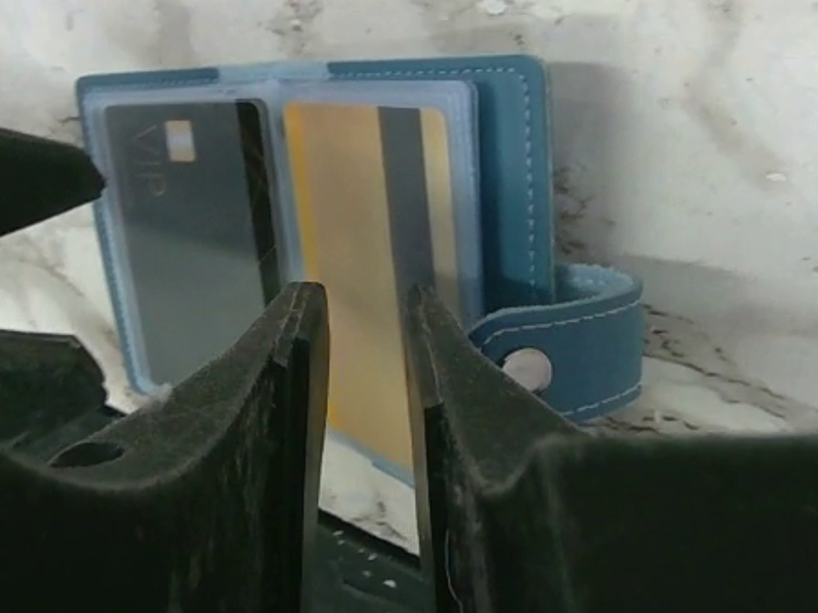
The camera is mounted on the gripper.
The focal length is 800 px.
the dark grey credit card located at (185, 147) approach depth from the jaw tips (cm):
6.5
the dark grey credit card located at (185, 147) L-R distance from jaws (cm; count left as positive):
4.9
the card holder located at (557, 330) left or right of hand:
right
